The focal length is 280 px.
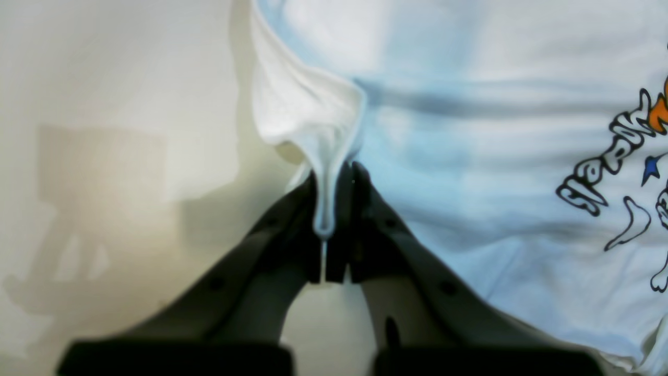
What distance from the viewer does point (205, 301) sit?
58mm

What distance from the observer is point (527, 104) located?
0.458 feet

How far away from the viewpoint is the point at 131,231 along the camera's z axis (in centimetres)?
13.2

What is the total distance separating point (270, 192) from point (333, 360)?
10.2cm

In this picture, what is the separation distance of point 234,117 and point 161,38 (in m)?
0.042

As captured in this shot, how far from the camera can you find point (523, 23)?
0.454 ft

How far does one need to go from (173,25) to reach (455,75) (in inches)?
5.01

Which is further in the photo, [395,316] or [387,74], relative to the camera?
[387,74]

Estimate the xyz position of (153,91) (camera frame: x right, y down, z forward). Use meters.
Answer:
(-0.080, -0.043, 0.121)

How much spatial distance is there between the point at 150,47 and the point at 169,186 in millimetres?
59

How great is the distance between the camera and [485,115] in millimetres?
139

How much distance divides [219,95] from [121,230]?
0.078 metres

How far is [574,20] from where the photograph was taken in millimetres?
141

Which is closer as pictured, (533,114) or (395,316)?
(395,316)

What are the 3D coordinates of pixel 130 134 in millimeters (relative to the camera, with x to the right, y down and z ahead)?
(-91, -24, 123)

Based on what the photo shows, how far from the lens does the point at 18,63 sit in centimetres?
10.9

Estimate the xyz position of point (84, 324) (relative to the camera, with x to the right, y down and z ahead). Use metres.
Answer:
(-0.126, 0.066, 0.137)

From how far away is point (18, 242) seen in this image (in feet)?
0.405

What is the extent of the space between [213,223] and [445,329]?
118mm

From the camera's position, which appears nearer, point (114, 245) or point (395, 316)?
point (395, 316)

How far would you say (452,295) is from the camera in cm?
6.1
